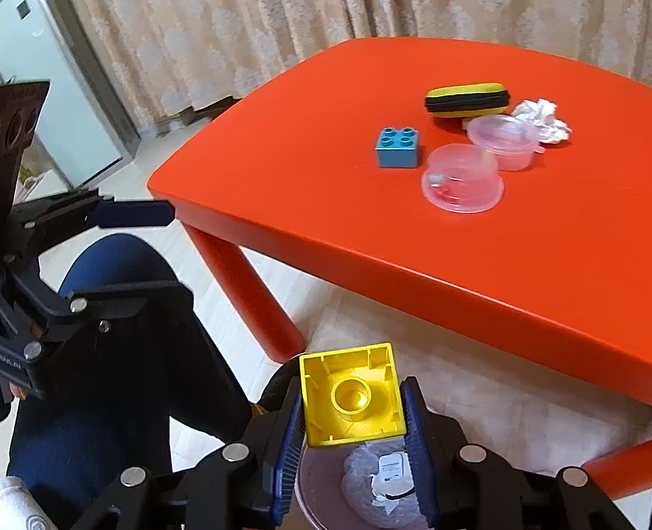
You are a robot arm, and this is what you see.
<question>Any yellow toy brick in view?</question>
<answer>yep</answer>
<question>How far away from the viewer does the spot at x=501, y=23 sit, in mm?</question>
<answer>861 millimetres</answer>
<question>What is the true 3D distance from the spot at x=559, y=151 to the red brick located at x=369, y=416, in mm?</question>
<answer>not found</answer>
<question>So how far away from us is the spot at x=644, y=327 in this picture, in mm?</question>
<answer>133 millimetres</answer>
